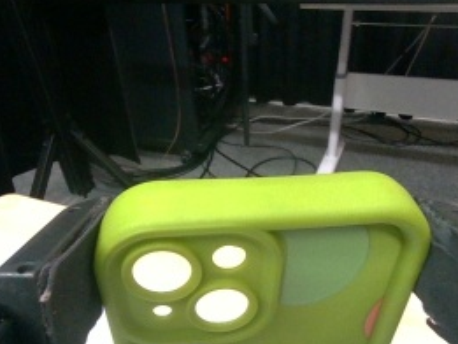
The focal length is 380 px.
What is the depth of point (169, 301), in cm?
8.2
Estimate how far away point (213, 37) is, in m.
1.860
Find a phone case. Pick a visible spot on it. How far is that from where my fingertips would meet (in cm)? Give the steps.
Where the fingertips would meet: pixel (250, 221), depth ≈ 11.2 cm
Phone case: pixel (258, 269), depth ≈ 8.1 cm
Forward = object depth - fingertip depth = 8.1 - 11.2 = -3.1 cm
Right of the fingertips ≈ -0.1 cm
Down from the fingertips ≈ 0.8 cm
Straight-line distance = √(forward² + right² + down²) = √((-3.1)² + (-0.1)² + 0.8²) = 3.2 cm
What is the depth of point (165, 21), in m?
1.280
